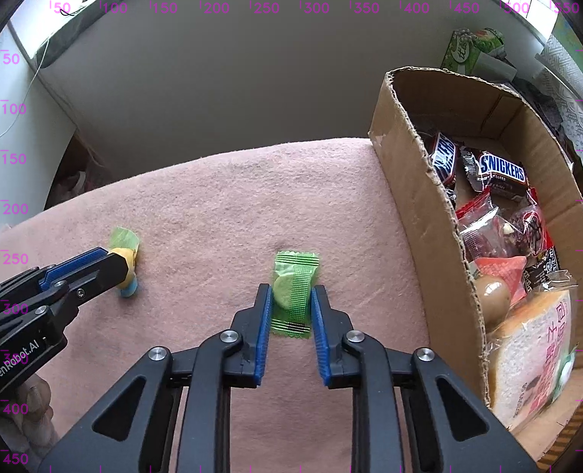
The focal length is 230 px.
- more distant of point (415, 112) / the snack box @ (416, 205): point (415, 112)
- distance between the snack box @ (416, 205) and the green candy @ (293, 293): 7.9 cm
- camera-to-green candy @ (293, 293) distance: 12.3 cm
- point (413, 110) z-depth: 13.4 cm
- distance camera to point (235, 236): 14.2 cm
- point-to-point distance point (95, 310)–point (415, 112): 28.5 cm
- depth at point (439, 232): 8.4 cm
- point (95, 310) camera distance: 12.7 cm
